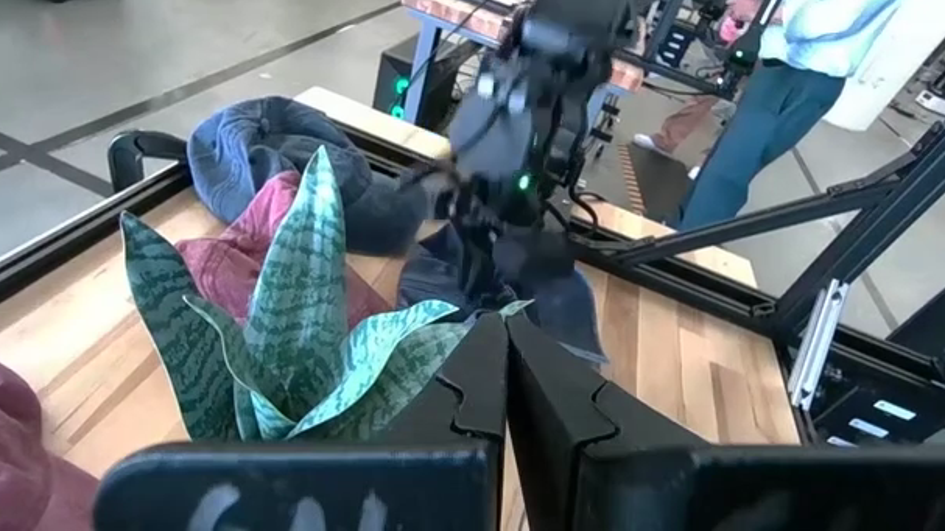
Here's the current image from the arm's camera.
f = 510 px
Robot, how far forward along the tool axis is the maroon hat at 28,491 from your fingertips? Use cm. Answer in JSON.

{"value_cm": 12.0}

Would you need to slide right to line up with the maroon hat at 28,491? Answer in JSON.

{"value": false}

